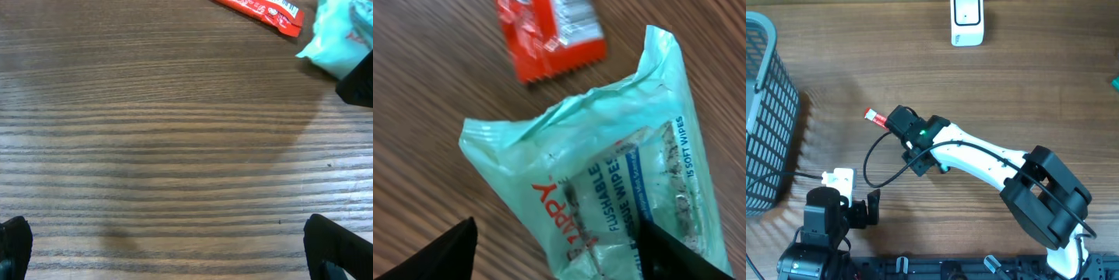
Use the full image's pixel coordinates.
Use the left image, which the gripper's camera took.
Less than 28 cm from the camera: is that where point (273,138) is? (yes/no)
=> Yes
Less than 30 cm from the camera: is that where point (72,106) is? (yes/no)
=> Yes
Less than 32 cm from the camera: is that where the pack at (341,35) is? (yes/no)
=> Yes
